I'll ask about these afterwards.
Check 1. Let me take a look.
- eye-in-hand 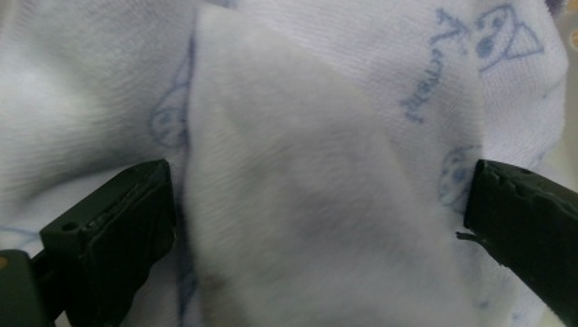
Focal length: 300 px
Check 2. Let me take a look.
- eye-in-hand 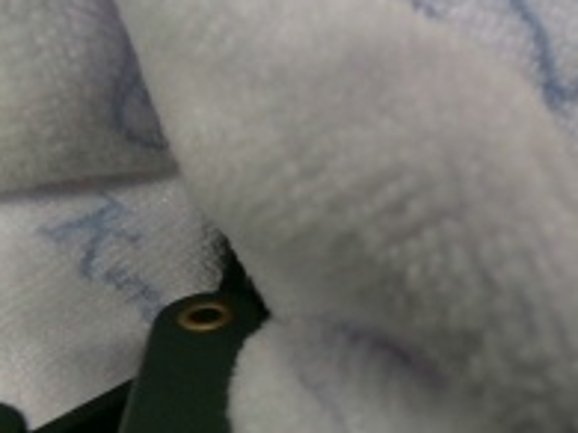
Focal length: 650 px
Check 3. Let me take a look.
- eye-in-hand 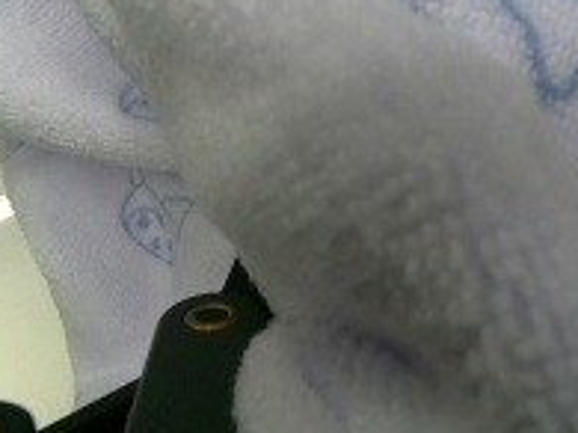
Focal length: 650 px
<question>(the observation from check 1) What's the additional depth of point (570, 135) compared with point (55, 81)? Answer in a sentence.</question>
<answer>Along the depth axis, point (570, 135) lies beyond point (55, 81) by 3.2 cm.</answer>
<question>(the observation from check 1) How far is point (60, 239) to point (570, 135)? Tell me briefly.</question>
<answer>The distance of point (60, 239) from point (570, 135) is about 16.2 cm.</answer>
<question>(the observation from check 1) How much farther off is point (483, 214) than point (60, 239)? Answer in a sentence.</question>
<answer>The distance from the camera to point (483, 214) exceeds that to point (60, 239) by 2.9 cm.</answer>
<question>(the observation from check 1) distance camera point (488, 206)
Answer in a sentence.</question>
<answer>The estimated depth of point (488, 206) from the camera is 8.3 cm.</answer>
